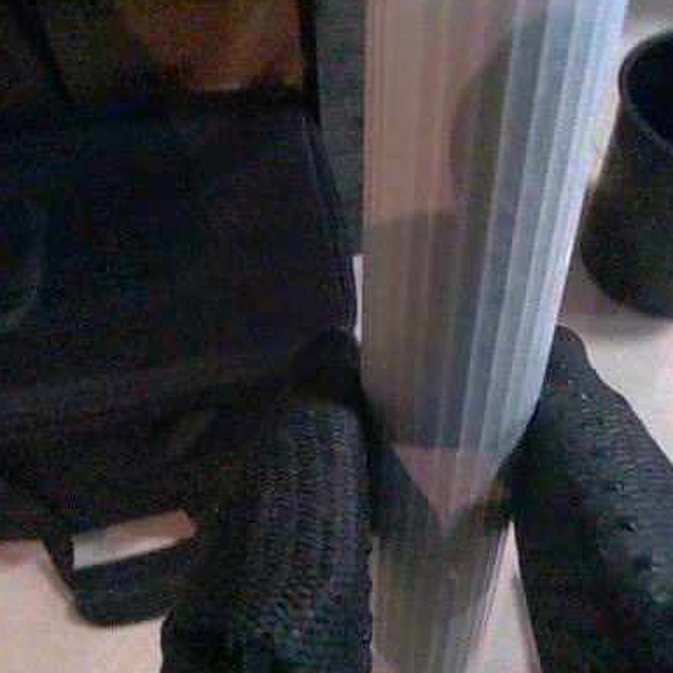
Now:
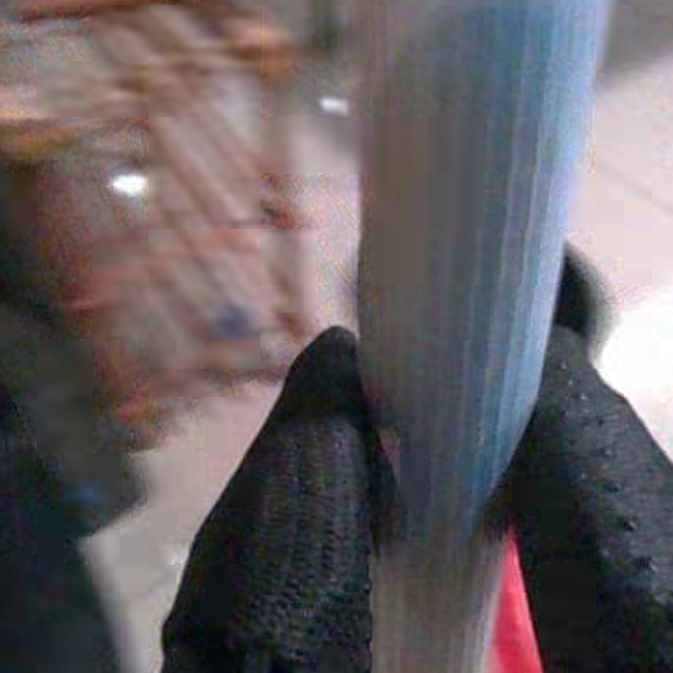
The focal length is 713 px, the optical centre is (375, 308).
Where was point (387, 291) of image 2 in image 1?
on the gripper
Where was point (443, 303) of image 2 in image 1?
moved
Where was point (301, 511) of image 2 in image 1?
on the gripper
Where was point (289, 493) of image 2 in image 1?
on the gripper
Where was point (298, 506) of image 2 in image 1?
on the gripper
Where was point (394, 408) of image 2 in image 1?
on the gripper
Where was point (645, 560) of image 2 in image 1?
on the gripper
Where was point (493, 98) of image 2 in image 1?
moved
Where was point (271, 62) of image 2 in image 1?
out of view
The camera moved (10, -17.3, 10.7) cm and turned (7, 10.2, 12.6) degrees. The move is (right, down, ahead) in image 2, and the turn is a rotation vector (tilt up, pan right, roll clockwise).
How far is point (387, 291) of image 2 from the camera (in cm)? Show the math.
In image 1: it moves with the camera, so can't triangulate
Depth by eye ≈ 6.9 cm
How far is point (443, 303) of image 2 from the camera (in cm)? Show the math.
In image 1: it moved, so can't triangulate
Depth by eye ≈ 6.6 cm
